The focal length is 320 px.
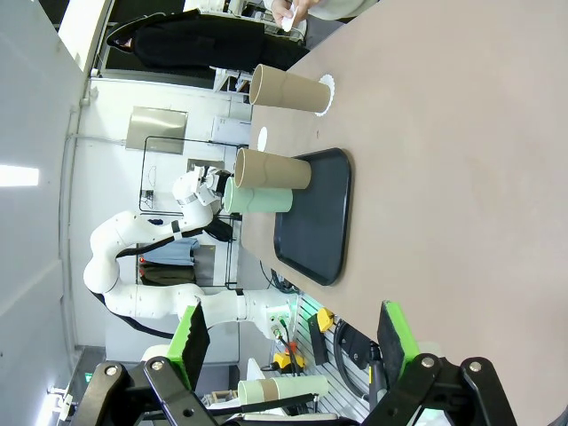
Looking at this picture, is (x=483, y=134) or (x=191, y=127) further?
(x=191, y=127)

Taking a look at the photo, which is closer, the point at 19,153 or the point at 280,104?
the point at 280,104

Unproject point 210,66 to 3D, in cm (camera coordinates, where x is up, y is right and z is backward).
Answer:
(126.8, -60.4, -233.5)

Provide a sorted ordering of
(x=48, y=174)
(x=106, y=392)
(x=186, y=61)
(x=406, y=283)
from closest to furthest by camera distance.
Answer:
1. (x=106, y=392)
2. (x=406, y=283)
3. (x=186, y=61)
4. (x=48, y=174)

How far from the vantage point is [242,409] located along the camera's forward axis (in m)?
0.68

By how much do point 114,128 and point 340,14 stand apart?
4066mm

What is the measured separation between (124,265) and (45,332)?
1.51 m

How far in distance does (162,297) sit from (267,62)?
2.08 meters

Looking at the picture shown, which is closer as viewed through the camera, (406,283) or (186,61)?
(406,283)

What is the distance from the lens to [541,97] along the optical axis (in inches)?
9.12

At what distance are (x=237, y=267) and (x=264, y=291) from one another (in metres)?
3.58

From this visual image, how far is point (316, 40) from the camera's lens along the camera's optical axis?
8.788ft

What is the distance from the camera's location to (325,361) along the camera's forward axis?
85.7 cm

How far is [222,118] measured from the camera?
430.6cm

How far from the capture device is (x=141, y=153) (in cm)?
400.1

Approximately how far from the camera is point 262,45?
7.260ft

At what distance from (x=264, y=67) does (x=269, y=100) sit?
0.07 meters

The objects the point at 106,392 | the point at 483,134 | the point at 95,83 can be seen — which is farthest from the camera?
the point at 95,83

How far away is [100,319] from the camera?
3897 mm

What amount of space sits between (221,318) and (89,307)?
3.88 meters

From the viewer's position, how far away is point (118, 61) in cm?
377.6

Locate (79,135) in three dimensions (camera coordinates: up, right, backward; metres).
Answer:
(1.209, -2.823, -3.663)

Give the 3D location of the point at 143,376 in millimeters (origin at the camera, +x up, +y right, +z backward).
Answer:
(-53, -50, -96)
